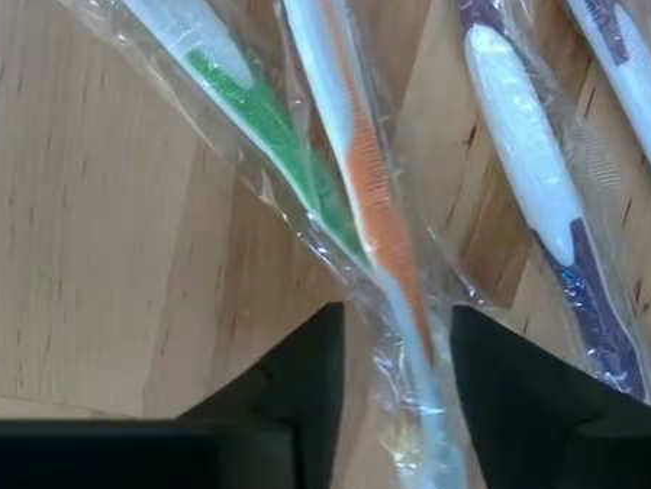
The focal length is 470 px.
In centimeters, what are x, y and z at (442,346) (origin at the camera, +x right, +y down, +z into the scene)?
(2.9, 2.5, 11.3)

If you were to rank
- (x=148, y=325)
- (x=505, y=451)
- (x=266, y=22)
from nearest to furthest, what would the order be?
(x=505, y=451) → (x=266, y=22) → (x=148, y=325)

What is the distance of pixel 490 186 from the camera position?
0.394 feet

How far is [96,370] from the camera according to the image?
12.1 centimetres

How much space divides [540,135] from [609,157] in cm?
3.2

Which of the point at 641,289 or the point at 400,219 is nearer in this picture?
the point at 400,219

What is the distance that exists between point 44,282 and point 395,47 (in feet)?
0.331

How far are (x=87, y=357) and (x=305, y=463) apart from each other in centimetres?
7.9

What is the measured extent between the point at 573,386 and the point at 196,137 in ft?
0.303

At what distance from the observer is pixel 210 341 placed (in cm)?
12.3

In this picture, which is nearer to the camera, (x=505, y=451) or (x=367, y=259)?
(x=505, y=451)

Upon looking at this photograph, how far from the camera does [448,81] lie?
0.375ft

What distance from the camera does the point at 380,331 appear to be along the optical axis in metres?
0.114

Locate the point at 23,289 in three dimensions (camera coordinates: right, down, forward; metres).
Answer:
(-0.072, 0.011, 0.116)

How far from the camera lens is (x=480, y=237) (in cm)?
12.2

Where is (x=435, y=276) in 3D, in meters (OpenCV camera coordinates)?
(0.028, 0.008, 0.116)

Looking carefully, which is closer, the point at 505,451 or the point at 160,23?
the point at 505,451

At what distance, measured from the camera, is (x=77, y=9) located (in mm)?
105

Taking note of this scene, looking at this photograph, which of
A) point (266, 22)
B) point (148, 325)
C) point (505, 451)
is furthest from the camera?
point (148, 325)

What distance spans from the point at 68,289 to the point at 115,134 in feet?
0.128

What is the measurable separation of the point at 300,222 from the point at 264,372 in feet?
0.150

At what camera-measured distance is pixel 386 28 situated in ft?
0.363

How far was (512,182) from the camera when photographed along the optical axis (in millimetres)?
115
